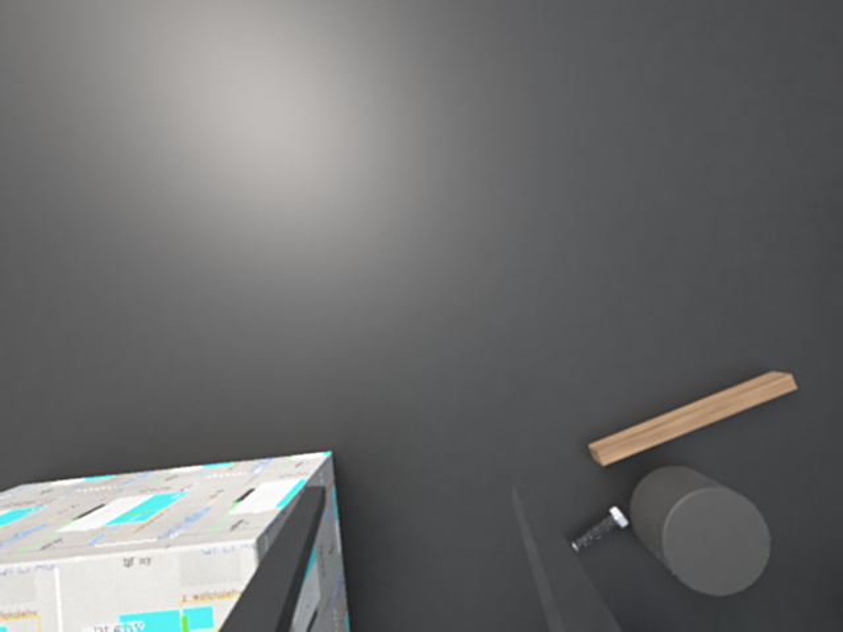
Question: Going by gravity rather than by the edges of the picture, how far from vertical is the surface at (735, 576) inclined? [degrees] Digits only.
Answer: 90

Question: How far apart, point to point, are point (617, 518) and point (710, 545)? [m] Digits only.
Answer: 0.04

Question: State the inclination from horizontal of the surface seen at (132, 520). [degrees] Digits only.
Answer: 90

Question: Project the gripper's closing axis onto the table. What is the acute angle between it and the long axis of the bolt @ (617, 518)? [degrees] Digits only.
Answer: 34

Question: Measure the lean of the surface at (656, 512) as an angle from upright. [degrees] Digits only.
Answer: 0

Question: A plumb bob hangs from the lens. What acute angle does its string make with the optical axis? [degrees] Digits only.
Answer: 3

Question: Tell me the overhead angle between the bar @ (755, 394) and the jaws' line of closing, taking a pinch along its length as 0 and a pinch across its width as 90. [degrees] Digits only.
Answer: 22

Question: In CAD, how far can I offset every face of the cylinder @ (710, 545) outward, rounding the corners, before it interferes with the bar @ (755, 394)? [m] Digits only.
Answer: 0.02

